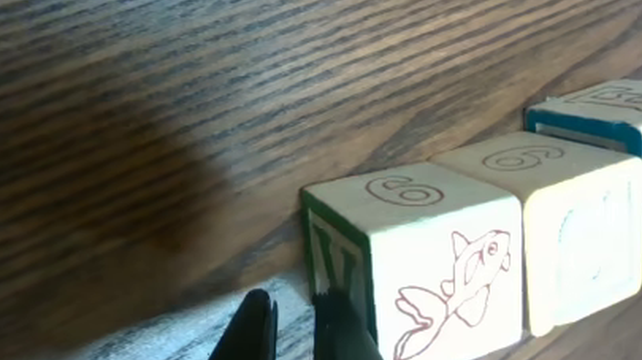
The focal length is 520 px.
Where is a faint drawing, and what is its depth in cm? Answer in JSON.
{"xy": [428, 306], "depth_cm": 8.6}
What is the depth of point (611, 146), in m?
0.104
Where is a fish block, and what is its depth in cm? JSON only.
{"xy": [409, 227], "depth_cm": 8.3}
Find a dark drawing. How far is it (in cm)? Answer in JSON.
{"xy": [397, 189], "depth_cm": 9.9}
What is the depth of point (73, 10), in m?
0.087
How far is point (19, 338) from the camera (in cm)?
9.3
